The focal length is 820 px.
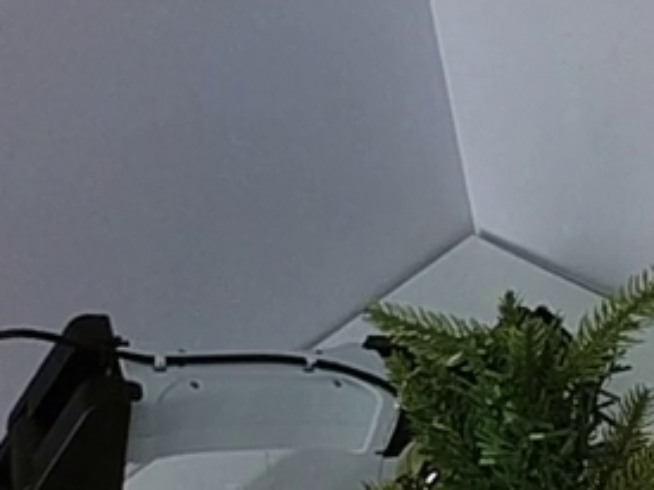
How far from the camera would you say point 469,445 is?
1.053ft

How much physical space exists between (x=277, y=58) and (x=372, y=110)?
0.138m

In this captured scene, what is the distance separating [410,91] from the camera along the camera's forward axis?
89.6 centimetres

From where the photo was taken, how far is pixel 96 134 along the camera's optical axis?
70.2 centimetres

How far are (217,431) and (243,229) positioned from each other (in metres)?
0.366

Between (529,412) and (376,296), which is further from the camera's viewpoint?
(376,296)

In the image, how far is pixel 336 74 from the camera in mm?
830

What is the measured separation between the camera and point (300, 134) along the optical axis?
830 millimetres

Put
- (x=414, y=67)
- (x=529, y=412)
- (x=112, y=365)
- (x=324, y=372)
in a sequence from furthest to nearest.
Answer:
(x=414, y=67)
(x=324, y=372)
(x=112, y=365)
(x=529, y=412)

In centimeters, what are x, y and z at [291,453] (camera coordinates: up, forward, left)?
(-20.7, 80.4, 3.9)

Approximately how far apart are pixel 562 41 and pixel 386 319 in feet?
1.693

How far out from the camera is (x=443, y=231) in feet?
3.283

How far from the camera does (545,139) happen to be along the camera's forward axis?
32.82 inches

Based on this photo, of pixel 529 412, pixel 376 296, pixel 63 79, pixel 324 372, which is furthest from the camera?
pixel 376 296

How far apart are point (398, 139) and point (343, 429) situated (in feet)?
1.499

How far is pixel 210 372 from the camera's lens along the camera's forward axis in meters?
0.483

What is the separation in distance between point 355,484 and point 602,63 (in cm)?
45.7

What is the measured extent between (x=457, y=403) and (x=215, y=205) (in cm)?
50.7

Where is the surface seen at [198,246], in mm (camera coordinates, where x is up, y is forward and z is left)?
(-1, 801, 127)

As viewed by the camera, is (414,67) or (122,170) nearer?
(122,170)

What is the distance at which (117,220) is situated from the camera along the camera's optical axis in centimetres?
74.2

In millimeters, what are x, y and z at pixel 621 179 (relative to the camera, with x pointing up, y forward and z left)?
(65, 770, -290)

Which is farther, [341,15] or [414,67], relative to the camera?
[414,67]
